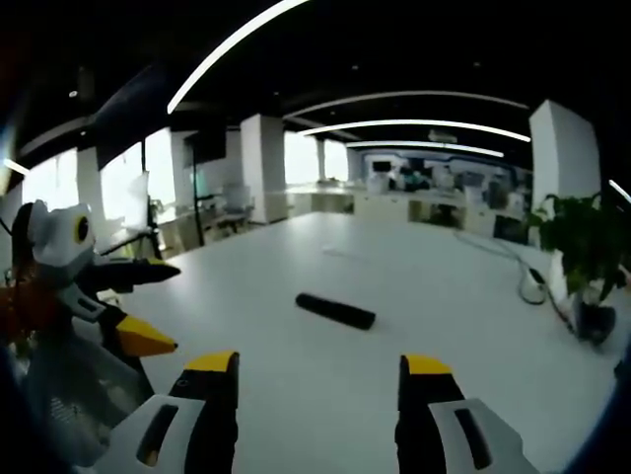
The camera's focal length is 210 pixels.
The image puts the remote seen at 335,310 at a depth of 36 cm.
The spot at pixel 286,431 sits 16 cm from the camera.
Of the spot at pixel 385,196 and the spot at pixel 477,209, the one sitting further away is the spot at pixel 385,196.
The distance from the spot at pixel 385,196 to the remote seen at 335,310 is 261 cm.
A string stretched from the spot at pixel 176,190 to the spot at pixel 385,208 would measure 325 cm.
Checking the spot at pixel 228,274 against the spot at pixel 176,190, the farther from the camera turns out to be the spot at pixel 176,190.
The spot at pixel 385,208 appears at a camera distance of 267 cm.
